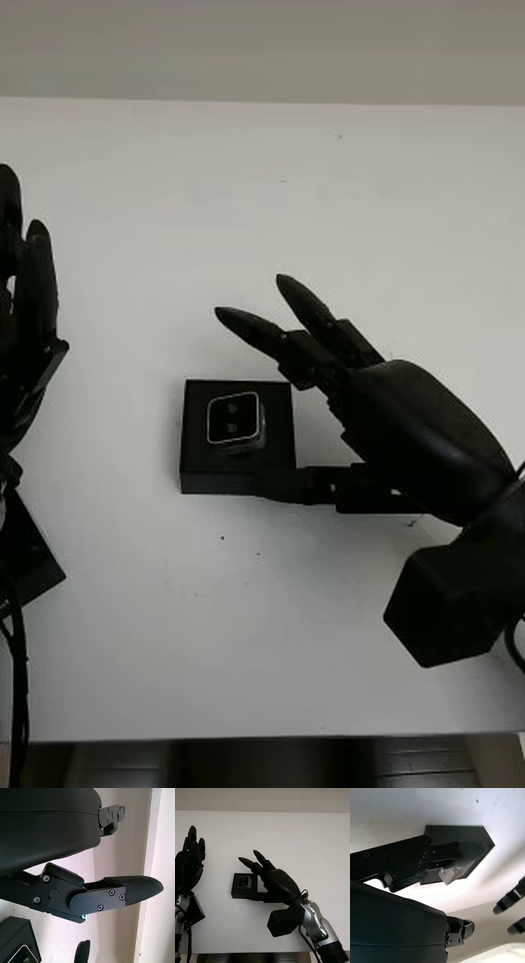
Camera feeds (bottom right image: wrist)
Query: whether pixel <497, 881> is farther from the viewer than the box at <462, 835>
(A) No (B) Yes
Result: (B)
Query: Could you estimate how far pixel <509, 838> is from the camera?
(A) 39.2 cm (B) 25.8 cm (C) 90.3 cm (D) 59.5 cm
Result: (B)
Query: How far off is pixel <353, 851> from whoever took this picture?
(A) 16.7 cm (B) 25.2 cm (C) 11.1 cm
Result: (A)
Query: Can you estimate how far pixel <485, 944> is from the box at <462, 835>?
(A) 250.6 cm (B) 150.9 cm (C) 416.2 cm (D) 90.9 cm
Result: (D)
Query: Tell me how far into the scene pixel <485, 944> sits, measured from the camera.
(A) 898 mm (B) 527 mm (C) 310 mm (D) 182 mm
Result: (A)
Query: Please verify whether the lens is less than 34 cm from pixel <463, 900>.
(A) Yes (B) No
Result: (B)
